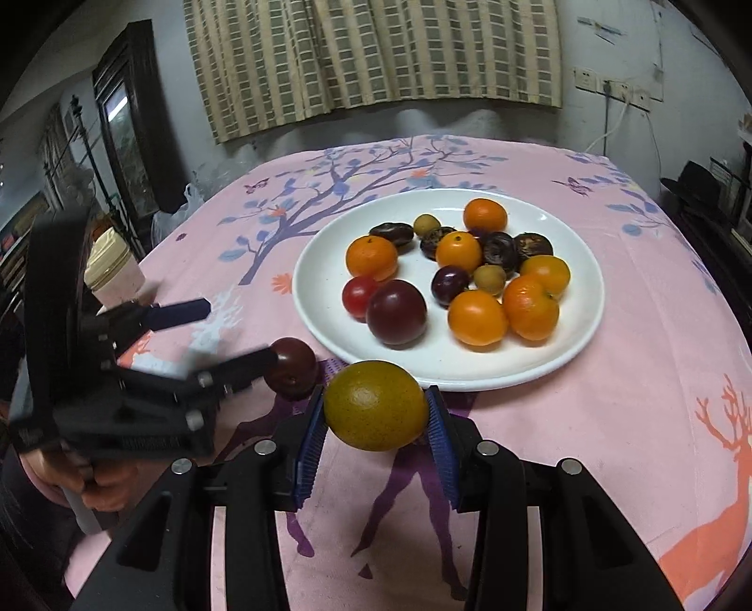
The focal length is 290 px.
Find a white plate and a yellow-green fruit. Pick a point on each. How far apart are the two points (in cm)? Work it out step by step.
White plate: pixel (578, 348), depth: about 13.7 cm
Yellow-green fruit: pixel (376, 411), depth: about 10.3 cm
Offset in the image plane: about 11.7 cm
Depth offset = 13.7 - 10.3 = 3.4 cm
Total distance = sqrt(offset in the image plane^2 + depth offset^2) = sqrt(11.7^2 + 3.4^2) = 12.2 cm
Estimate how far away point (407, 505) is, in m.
0.130
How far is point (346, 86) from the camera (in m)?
0.704
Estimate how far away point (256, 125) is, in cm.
92.9
